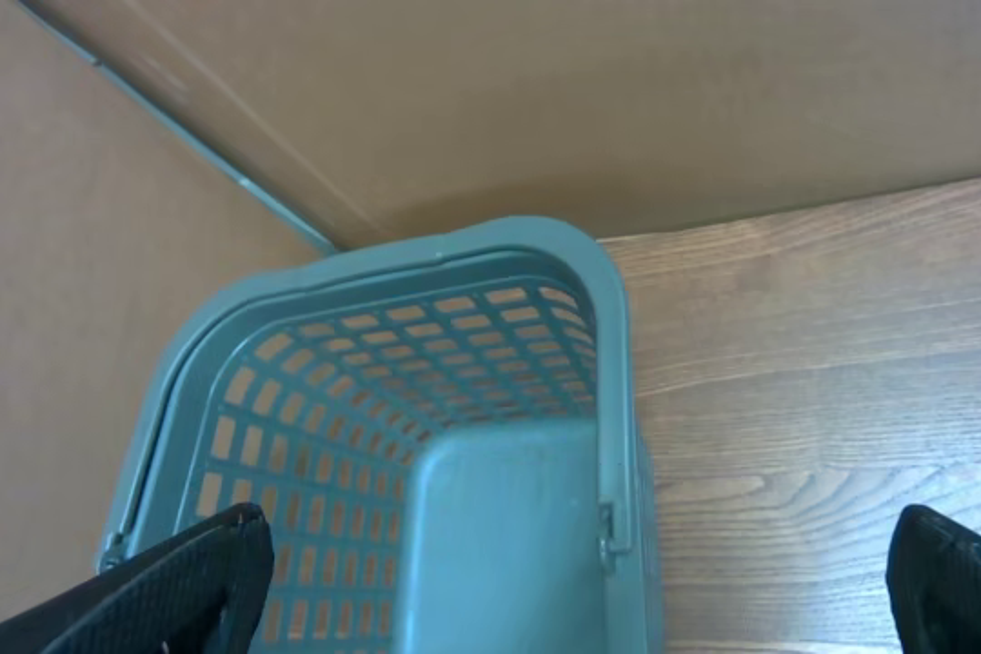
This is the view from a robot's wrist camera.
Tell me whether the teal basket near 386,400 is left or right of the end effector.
I'm going with left.

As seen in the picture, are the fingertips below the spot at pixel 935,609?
No.

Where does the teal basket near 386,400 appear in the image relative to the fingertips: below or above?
In the image, the teal basket near 386,400 is above the fingertips.

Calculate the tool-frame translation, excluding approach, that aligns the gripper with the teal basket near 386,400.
Move the gripper 15.5 cm to the left and 20.4 cm down.

